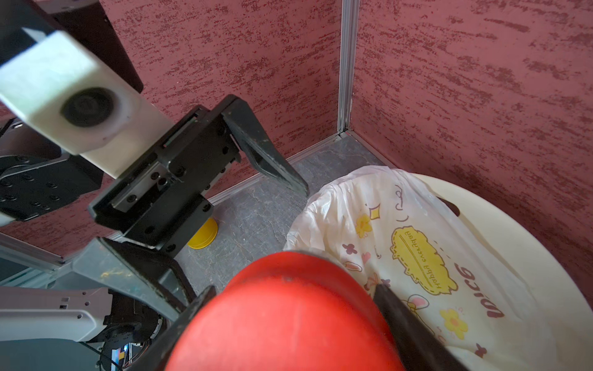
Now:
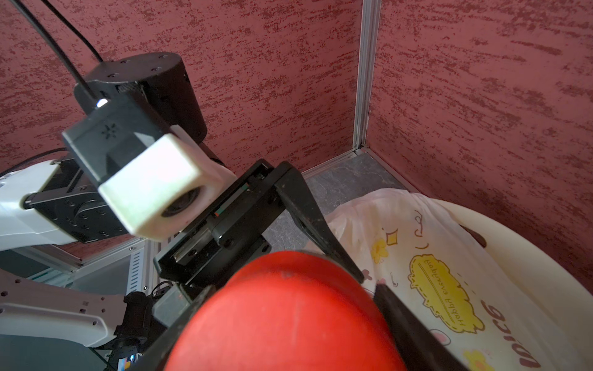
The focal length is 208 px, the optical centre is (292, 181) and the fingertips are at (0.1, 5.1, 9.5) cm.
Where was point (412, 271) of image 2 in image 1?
[393, 243]
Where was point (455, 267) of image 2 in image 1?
[432, 236]
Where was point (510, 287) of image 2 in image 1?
[479, 249]
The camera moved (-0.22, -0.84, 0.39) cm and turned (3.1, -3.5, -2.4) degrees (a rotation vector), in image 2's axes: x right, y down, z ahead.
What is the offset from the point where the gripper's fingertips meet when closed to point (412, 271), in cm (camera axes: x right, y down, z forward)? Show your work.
In image 1: (393, 243)
Lens distortion: small
With the camera's turn undone = (393, 243) rotated by (-3.1, 3.5, 2.4) degrees = (408, 262)
Shift in y = 262 − 271 = -9 px, too small to triangulate
Depth ≈ 29.2 cm
Right of the camera ≈ 16.8 cm
Down from the camera ≈ 11.7 cm
Offset = (right, down, depth) − fingertips = (16.8, 11.7, 29.2) − (0.1, 5.1, 9.5) = (16.7, 6.6, 19.7) cm
Would closing now pinch that exact spot? no
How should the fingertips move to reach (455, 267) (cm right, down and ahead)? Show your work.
In image 1: (432, 236)
Lens distortion: small
With the camera's turn undone = (432, 236) rotated by (-3.1, 3.5, 2.4) degrees = (451, 258)
Shift in y = 258 − 267 = -9 px, too small to triangulate
Depth ≈ 25.1 cm
Right of the camera ≈ 19.6 cm
Down from the camera ≈ 9.7 cm
Offset = (right, down, depth) − fingertips = (19.6, 9.7, 25.1) − (0.1, 5.1, 9.5) = (19.5, 4.6, 15.6) cm
Would closing now pinch that exact spot? no
